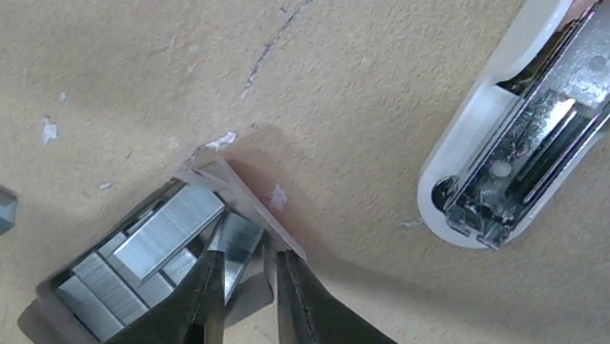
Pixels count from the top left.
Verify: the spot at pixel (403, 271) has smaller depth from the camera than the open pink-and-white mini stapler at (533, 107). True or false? false
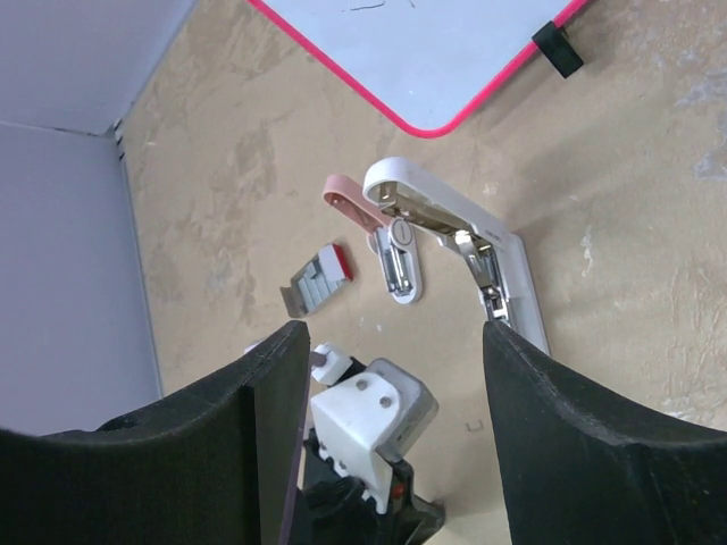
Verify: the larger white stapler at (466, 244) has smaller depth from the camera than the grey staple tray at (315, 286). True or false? true
